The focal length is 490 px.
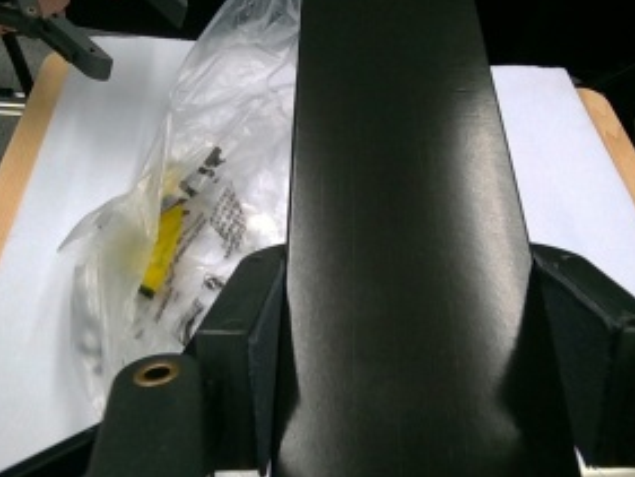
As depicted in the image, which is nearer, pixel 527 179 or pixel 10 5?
pixel 10 5

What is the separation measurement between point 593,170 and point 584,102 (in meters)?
0.130

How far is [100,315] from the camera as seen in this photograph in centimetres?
28.6

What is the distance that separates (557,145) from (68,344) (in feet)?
1.443

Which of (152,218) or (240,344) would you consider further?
(152,218)

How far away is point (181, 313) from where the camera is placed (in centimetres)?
31.9

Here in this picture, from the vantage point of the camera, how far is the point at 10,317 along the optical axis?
1.044ft

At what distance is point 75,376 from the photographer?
30.2 cm

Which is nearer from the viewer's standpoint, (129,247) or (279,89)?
(129,247)

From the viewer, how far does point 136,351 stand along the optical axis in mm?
281

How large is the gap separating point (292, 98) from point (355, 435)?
0.344 m

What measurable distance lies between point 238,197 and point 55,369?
0.512 feet

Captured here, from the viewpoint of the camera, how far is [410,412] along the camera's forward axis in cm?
7.1

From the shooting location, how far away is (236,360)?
66 millimetres

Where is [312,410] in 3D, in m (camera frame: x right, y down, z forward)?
(-0.001, 0.026, 0.074)

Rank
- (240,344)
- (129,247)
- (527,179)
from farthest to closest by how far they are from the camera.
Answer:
(527,179)
(129,247)
(240,344)

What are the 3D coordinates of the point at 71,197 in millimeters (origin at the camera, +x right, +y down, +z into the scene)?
(-177, -29, 374)

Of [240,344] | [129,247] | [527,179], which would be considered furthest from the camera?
[527,179]

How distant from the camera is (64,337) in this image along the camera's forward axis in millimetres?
314

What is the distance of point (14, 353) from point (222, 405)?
29.3 cm

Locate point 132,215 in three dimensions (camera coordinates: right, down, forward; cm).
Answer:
(-10.9, -1.3, 30.5)

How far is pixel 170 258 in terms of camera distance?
1.108 feet

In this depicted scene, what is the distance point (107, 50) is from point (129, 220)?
9.45 inches
